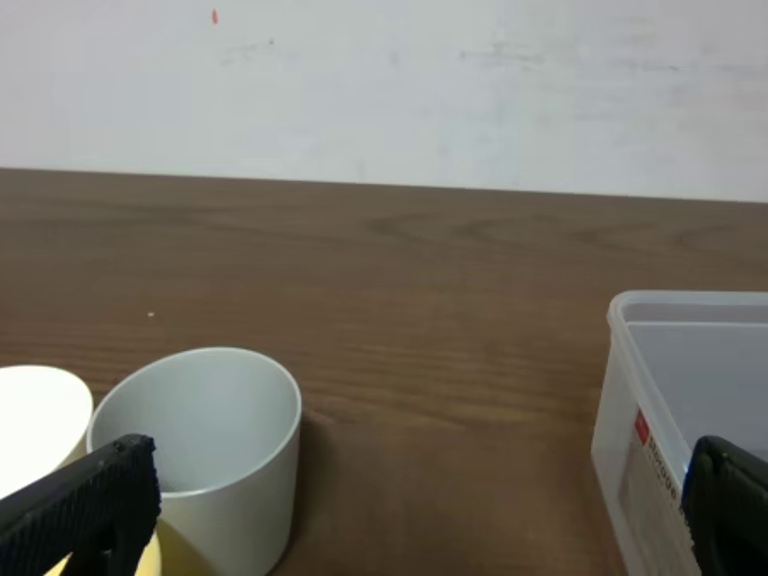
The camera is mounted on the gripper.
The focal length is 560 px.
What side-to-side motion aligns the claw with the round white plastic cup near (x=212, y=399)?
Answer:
left by 93 mm
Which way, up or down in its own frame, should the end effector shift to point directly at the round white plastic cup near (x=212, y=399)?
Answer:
down
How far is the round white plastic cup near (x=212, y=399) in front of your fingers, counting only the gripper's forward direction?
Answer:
approximately 130 mm
